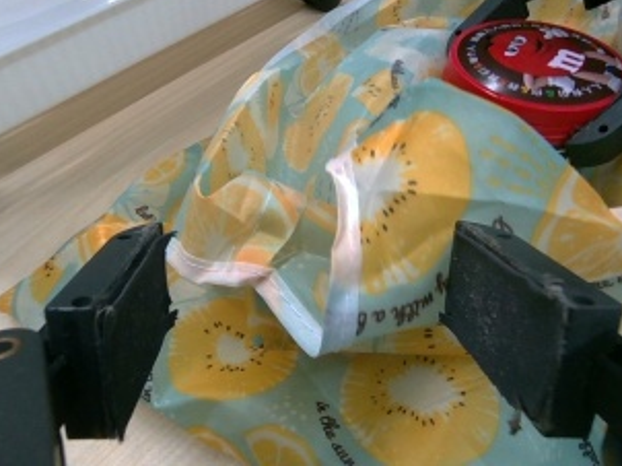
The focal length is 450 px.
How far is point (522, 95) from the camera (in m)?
0.157
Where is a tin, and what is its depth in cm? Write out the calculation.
Location: (534, 64)
Edge pixels: (469, 28), (605, 110)
Size in the image = sqrt((605 - 469)**2 + (110 - 28)**2) = 159 px
Real size ~ 6.1 cm
Distance = focal length * real size / size in the image = 450 * 6.1 / 159 = 17.3 cm
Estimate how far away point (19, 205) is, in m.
0.234
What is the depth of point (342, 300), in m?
0.115
